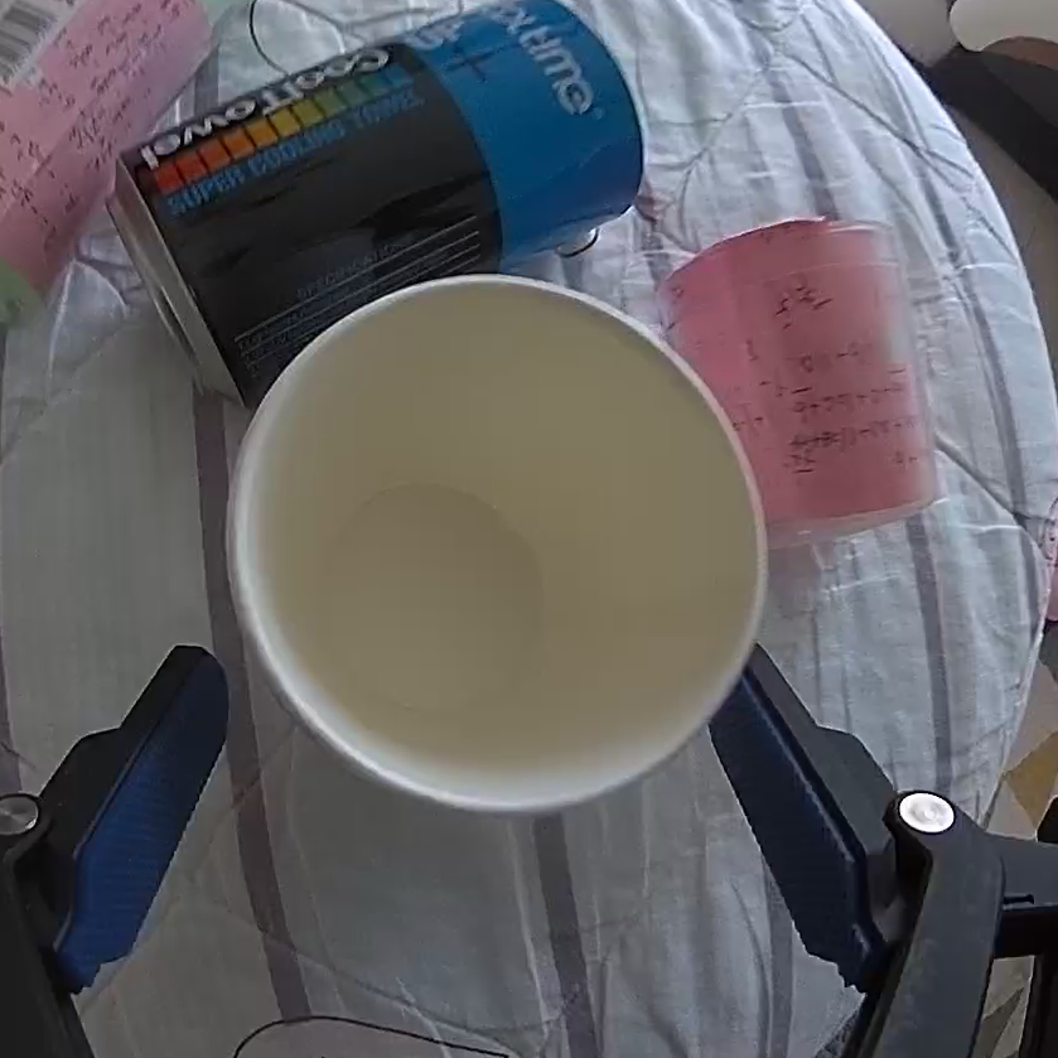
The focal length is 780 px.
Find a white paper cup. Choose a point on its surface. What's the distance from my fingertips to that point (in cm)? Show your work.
Where the fingertips would meet: pixel (459, 652), depth ≈ 13.1 cm
White paper cup: pixel (496, 545), depth ≈ 14.1 cm
Forward = object depth - fingertip depth = 14.1 - 13.1 = 1.0 cm
Right of the fingertips ≈ 0.7 cm
Down from the fingertips ≈ -1.7 cm
Straight-line distance = √(forward² + right² + down²) = √(1.0² + 0.7² + (-1.7)²) = 2.1 cm
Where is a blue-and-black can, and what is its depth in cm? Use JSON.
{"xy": [476, 141], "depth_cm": 14.8}
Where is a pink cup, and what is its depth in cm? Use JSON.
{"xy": [791, 317], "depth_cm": 15.5}
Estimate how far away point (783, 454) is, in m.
0.160
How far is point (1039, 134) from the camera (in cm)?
118.9
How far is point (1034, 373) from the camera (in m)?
0.236
